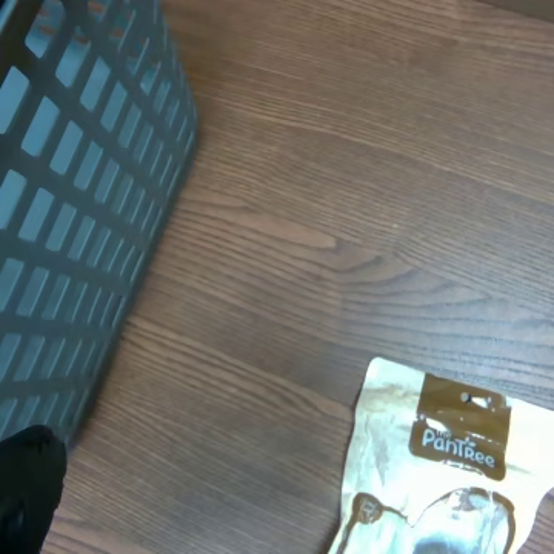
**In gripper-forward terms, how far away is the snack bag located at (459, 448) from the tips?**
20.1 cm

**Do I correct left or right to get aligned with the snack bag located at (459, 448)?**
right

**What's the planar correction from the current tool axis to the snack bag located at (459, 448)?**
right 10.2 cm, down 19.9 cm

